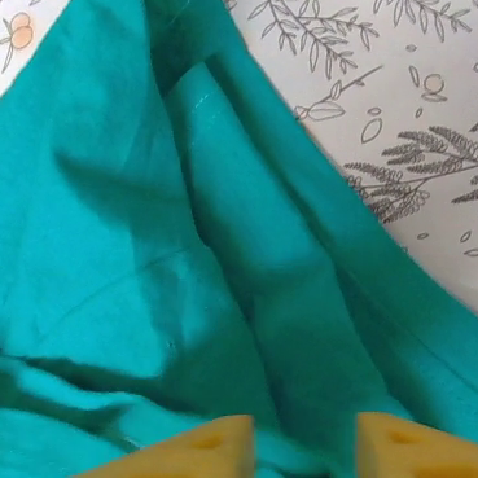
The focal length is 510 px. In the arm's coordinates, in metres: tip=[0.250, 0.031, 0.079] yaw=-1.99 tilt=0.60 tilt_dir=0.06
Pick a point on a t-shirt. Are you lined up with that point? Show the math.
T-shirt: at (77, 232)
Going straight down, the gripper lands at: (358, 386)
Gap right in the image ≈ -0.073 m
Gap up in the image ≈ 0.044 m
Image right, in the arm's axes = (cos(yaw), sin(yaw)) = (cos(-1.99), sin(-1.99)) = (-0.407, -0.913)
Image up, in the arm's axes = (-sin(yaw), cos(yaw)) = (0.913, -0.407)
Move = gap right · image right + gap up · image up = -0.073 · (-0.407, -0.913) + 0.044 · (0.913, -0.407) = (0.070, 0.049) m
New position = tip + move = (0.250, 0.031) + (0.070, 0.049) = (0.320, 0.080) m
Length of the move = √(0.070² + 0.049²) = 0.085 m
Lined up (within 0.02 m)? 0.085 ≥ 0.02, so no
